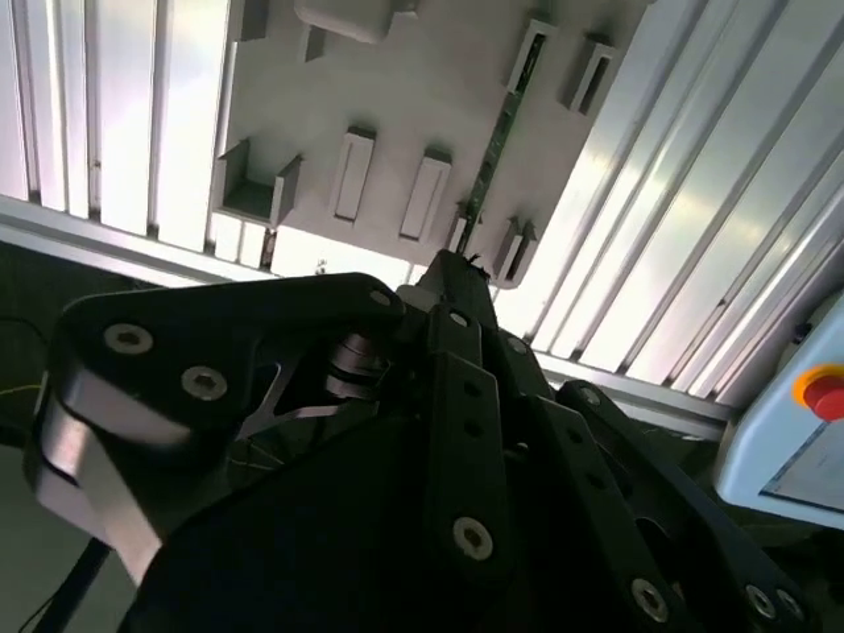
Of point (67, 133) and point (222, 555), point (67, 133) is lower.
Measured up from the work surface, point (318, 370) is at 243 mm.
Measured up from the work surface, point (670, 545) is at 267 mm.
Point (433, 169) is 15 mm above the work surface.
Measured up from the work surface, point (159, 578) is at 298 mm.
